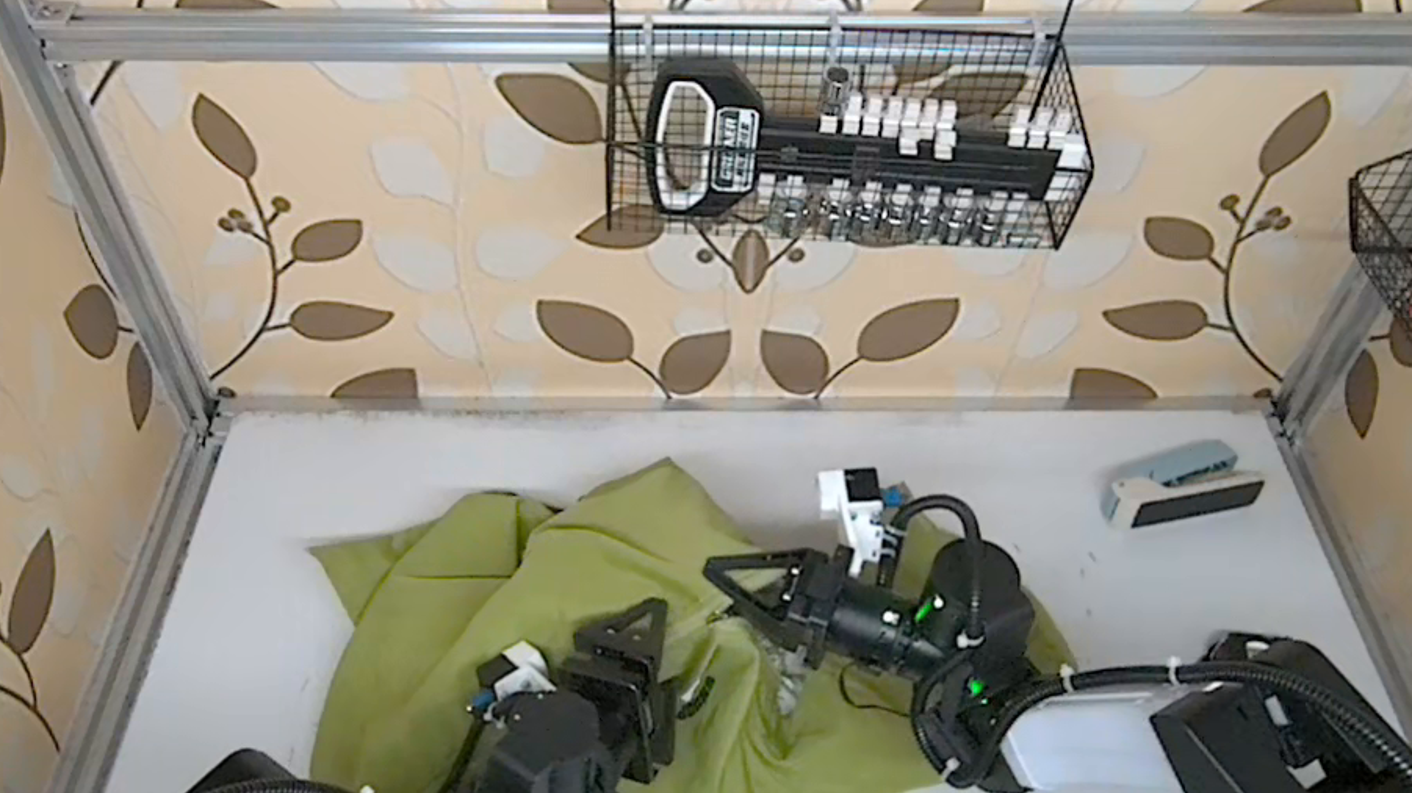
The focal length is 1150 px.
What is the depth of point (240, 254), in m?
1.119
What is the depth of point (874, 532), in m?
0.861
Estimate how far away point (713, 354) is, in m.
1.214
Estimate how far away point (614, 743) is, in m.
0.797
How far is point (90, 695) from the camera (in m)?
1.069
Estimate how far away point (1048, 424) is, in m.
1.225
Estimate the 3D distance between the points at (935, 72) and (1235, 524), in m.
0.532
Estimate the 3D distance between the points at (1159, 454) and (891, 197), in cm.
47.3
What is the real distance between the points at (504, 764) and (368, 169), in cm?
61.1
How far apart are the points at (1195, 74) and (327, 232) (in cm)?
79.1
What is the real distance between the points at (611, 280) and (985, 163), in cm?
42.3
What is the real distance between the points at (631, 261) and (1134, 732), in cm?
69.6
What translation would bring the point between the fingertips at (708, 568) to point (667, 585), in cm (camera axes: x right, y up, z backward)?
-3.0, -1.4, -1.6
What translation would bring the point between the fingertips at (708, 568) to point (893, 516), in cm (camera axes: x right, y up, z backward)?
13.7, 3.8, 0.4
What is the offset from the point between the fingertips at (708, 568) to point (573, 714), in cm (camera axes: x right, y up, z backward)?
-8.8, -8.5, 14.2
